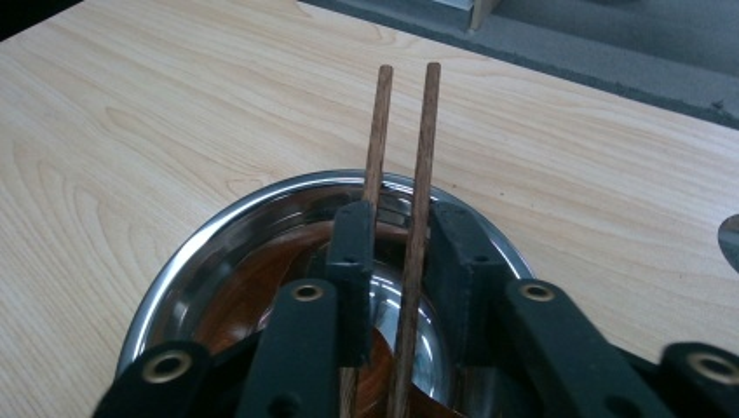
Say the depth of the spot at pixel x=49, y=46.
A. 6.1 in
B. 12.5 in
B
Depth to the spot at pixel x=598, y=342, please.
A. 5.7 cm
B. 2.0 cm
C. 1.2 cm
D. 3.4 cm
A
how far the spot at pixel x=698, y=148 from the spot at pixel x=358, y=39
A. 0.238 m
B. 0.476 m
A
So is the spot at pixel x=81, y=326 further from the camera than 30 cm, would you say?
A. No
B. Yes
A
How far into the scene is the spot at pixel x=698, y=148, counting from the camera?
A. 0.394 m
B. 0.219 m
B
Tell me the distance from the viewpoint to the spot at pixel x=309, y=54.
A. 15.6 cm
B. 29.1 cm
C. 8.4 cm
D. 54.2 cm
B
